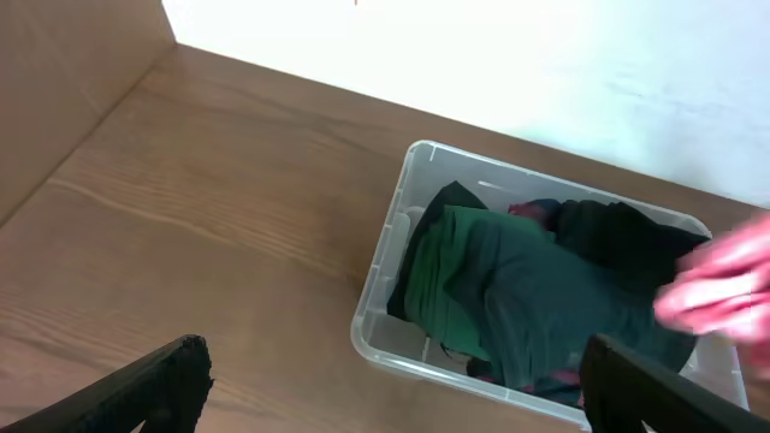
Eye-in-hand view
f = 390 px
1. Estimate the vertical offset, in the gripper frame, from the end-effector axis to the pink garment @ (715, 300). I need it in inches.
Down: 4 inches
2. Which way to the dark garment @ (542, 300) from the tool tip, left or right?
Right
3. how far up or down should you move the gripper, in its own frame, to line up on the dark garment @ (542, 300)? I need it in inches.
Down: 7 inches
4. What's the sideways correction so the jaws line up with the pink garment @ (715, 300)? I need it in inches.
Right: 9 inches
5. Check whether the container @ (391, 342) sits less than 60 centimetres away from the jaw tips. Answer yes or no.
Yes
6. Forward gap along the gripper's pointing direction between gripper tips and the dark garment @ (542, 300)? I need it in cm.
24 centimetres
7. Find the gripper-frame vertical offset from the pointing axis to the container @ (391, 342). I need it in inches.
Down: 11 inches
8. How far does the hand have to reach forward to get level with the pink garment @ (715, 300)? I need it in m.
0.15 metres
